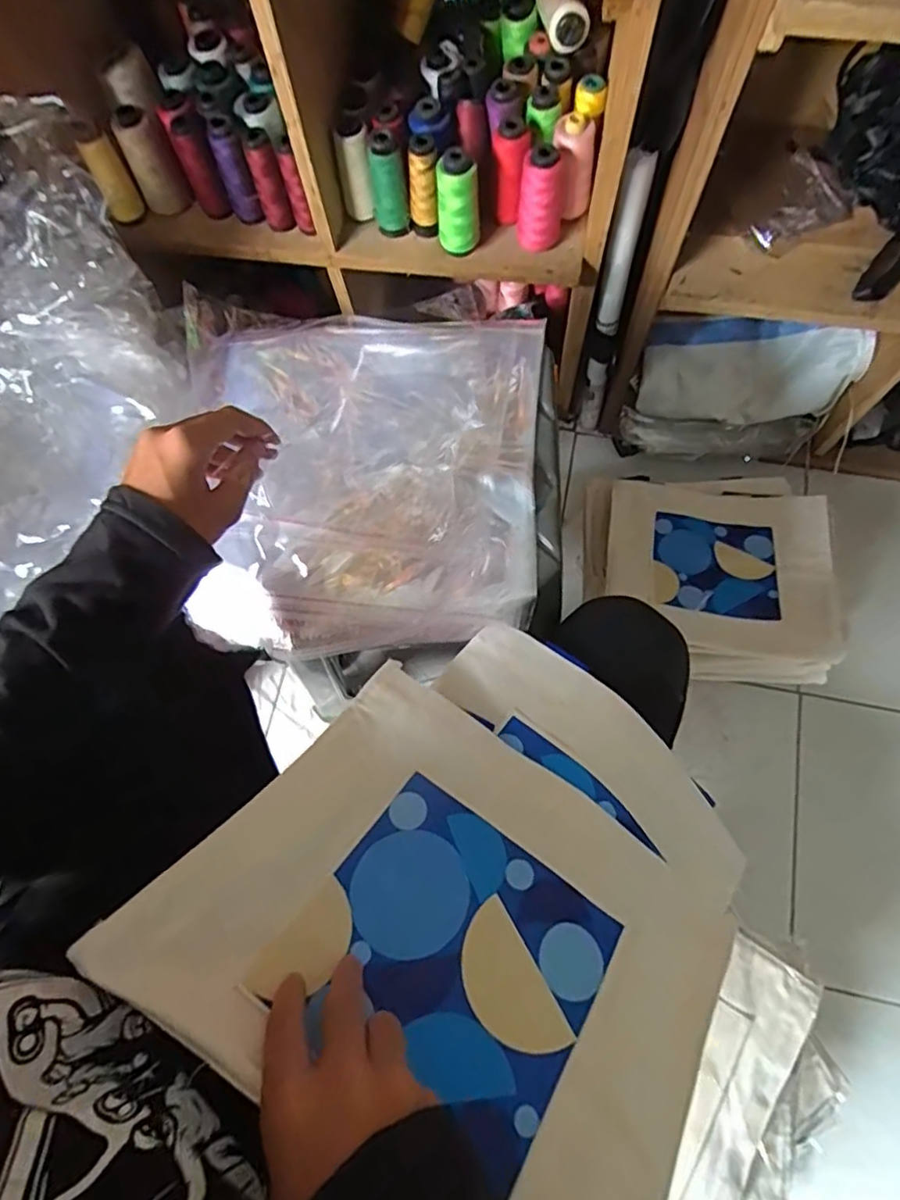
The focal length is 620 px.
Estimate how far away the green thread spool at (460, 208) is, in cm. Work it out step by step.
Edge pixels: (455, 146), (460, 257)
Physical size ≈ 13.1 cm
Apparent size = √((460 - 455)² + (257 - 146)²) = 111 px
Distance from the camera = focal length × physical size / apparent size = 620 × 13.1 / 111 = 73.2 cm
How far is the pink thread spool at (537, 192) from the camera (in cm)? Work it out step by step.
Edge pixels: (546, 144), (536, 253)
Physical size ≈ 12.9 cm
Apparent size = √((546 - 536)² + (253 - 144)²) = 109 px
Distance from the camera = focal length × physical size / apparent size = 620 × 12.9 / 109 = 73.4 cm
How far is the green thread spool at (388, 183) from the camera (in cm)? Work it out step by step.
Edge pixels: (382, 130), (394, 237)
Physical size ≈ 13.2 cm
Apparent size = √((394 - 382)² + (237 - 130)²) = 108 px
Distance from the camera = focal length × physical size / apparent size = 620 × 13.2 / 108 = 75.8 cm
